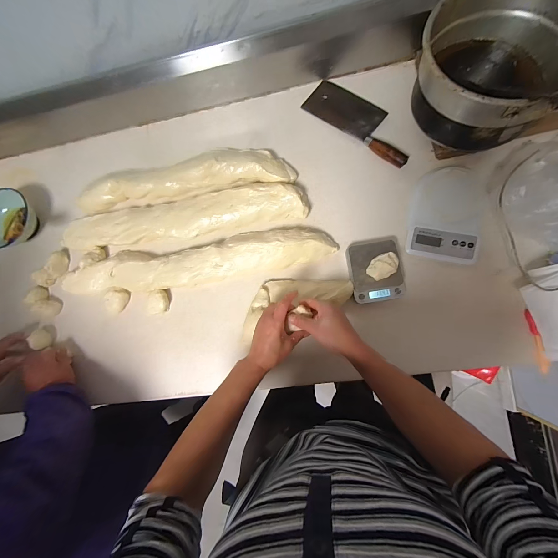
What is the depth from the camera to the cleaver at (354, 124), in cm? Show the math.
Edge pixels: (308, 96), (408, 159)
Physical size parallel to the image plane ~ 28.3 cm
Size in the image = sqrt((408 - 308)**2 + (159 - 96)**2) = 118 px
Focal length ~ 260 px
Distance = focal length * physical size / size in the image = 260 * 28.3 / 118 = 62.4 cm
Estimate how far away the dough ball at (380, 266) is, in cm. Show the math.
Edge pixels: (368, 275), (397, 257)
Physical size parallel to the image plane ~ 7.2 cm
Size in the image = sqrt((397 - 368)**2 + (275 - 257)**2) = 34 px
Distance = focal length * physical size / size in the image = 260 * 7.2 / 34 = 55.1 cm
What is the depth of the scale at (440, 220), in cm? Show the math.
Edge pixels: (447, 166), (447, 261)
Physical size parallel to the image plane ~ 20.8 cm
Size in the image = 261 - 166 = 95 px
Distance = focal length * physical size / size in the image = 260 * 20.8 / 95 = 56.9 cm
